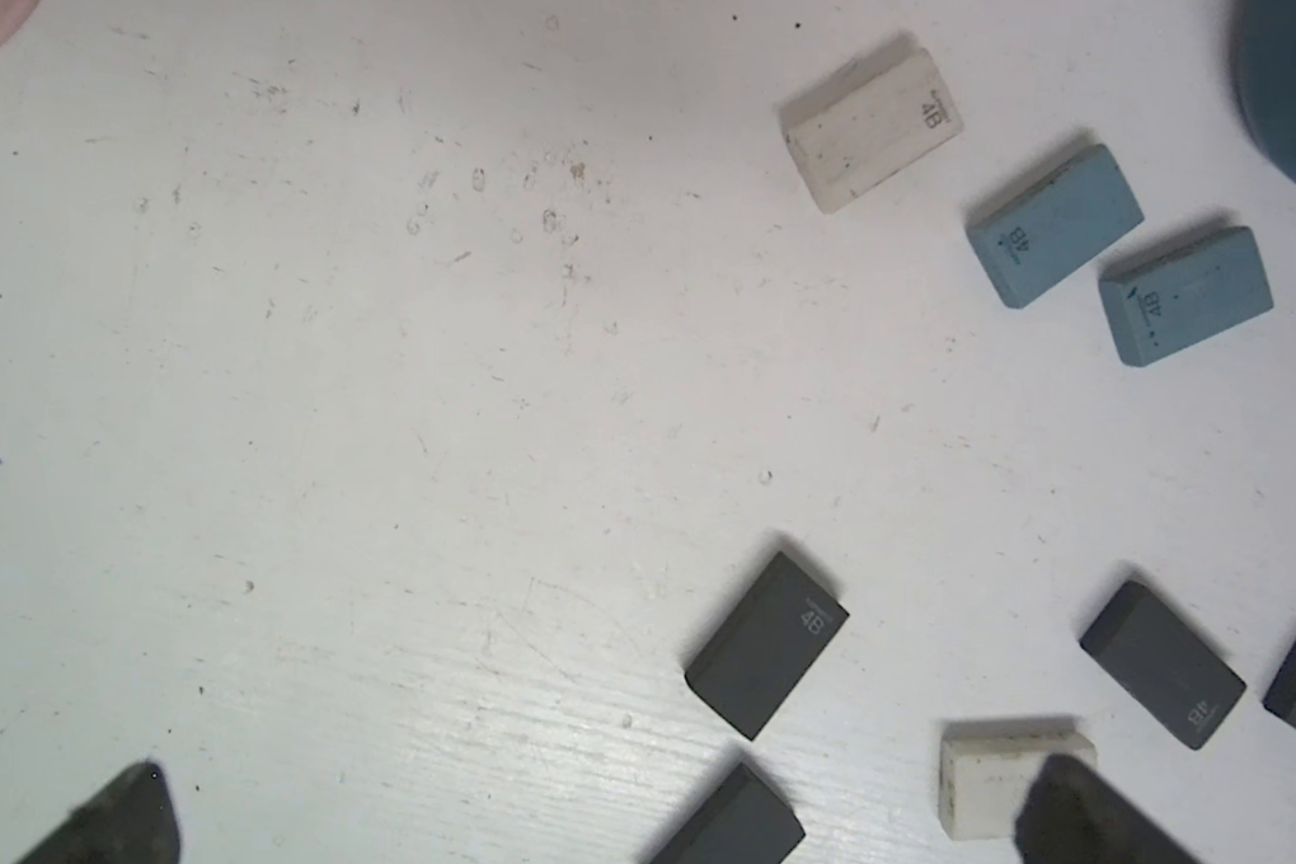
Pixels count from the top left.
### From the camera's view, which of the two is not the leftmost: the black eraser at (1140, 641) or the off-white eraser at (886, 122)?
The black eraser

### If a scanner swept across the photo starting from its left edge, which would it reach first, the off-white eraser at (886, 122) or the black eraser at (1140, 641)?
The off-white eraser

